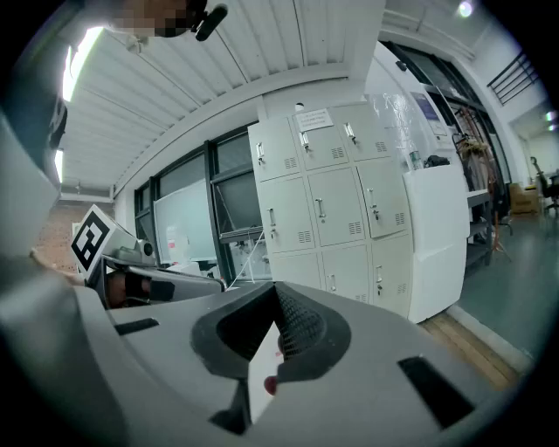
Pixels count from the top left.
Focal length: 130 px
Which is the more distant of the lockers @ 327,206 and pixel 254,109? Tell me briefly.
Between the lockers @ 327,206 and pixel 254,109, the object deeper in the scene is pixel 254,109.
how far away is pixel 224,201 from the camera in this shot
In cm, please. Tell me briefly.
In camera coordinates, pixel 224,201 has a depth of 181.8 centimeters.
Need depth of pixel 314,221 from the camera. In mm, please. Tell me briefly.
From the viewpoint of this photo, pixel 314,221 is 736 millimeters away.
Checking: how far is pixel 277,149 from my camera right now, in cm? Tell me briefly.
The depth of pixel 277,149 is 78.4 centimeters.
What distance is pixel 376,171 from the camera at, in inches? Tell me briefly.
Pixel 376,171 has a depth from the camera of 25.2 inches.
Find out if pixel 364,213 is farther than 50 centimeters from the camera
yes
